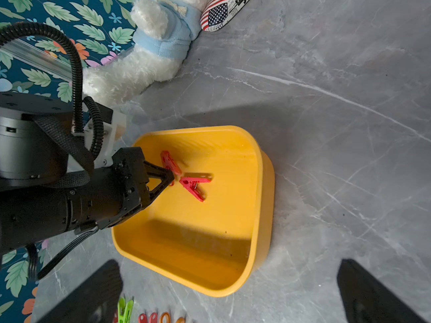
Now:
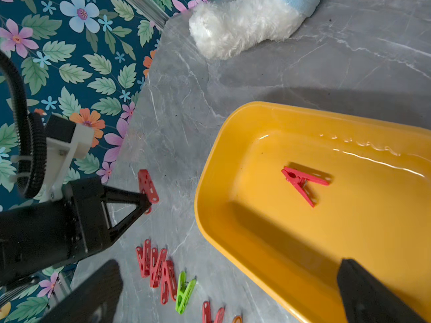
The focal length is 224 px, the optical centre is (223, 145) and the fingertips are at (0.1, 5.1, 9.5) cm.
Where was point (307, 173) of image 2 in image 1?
[196, 177]
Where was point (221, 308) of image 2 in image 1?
[153, 313]
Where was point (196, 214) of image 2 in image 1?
[115, 243]
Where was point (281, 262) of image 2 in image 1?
[187, 253]
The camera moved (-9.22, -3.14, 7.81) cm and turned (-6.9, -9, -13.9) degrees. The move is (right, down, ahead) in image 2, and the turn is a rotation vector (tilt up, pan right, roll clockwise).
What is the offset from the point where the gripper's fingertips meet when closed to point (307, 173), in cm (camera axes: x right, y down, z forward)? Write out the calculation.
Same point in image 1: (196, 177)
Lens distortion: small
Without the rotation = (196, 177) rotated by (6.9, 9, 13.9) degrees = (228, 147)
Parallax in x = 228 - 307 = -79 px
Pixels from centre = 228 - 223 = 5 px
Depth = (focal length * move right - pixels from centre * move ahead) / parallax = (224 * (-9.22) - 5 * 7.81) / (-79) = (-2065.28 - 39.05) / (-79) = -2104.33 / (-79) = 26.6 cm
Right of the camera = (x - centre x) * depth / focal length = (307 - 223) * 26.6 / 224 = 10.0 cm
Down from the camera = (y - centre y) * depth / focal length = (173 - 145) * 26.6 / 224 = 3.3 cm
Offset = (right, down, depth) - fingertips = (10.0, 3.3, 26.6) - (0.1, 5.1, 9.5) = (9.9, -1.8, 17.1) cm
Would the fingertips close on that exact spot? no
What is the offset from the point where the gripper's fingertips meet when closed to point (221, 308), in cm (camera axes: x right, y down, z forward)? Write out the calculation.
Same point in image 1: (153, 313)
Lens distortion: small
Without the rotation = (153, 313) rotated by (6.9, 9, 13.9) degrees = (163, 253)
Parallax in x = 163 - 221 = -58 px
Pixels from centre = 163 - 223 = -60 px
Depth = (focal length * move right - pixels from centre * move ahead) / parallax = (224 * (-9.22) - (-60) * 7.81) / (-58) = (-2065.28 - (-468.6)) / (-58) = -1596.68 / (-58) = 27.5 cm
Right of the camera ~ -0.3 cm
Down from the camera ~ 18.8 cm
Offset = (right, down, depth) - fingertips = (-0.3, 18.8, 27.5) - (0.1, 5.1, 9.5) = (-0.4, 13.7, 18.0) cm
Would the fingertips close on that exact spot? no
